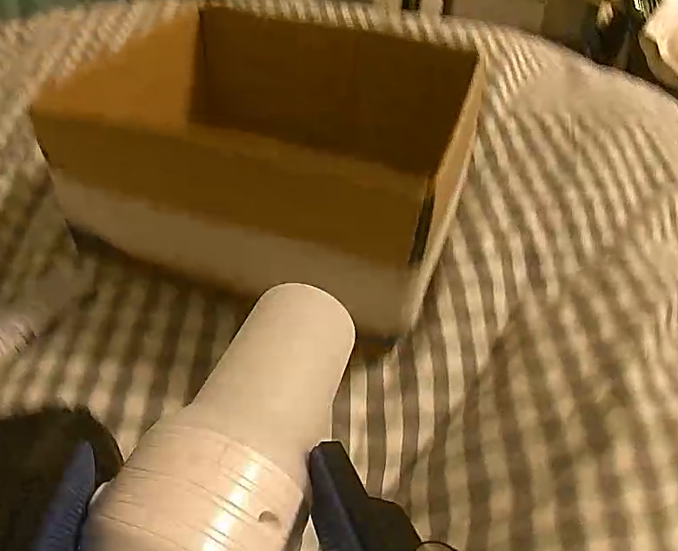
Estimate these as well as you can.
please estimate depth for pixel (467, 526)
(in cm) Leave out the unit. 20.4
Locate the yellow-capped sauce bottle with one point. Yellow-capped sauce bottle not found
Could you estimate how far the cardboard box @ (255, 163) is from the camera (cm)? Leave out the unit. 22.5
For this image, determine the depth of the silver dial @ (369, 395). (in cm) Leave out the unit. Silver dial not found
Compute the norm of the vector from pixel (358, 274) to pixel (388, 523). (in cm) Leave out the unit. 16.7
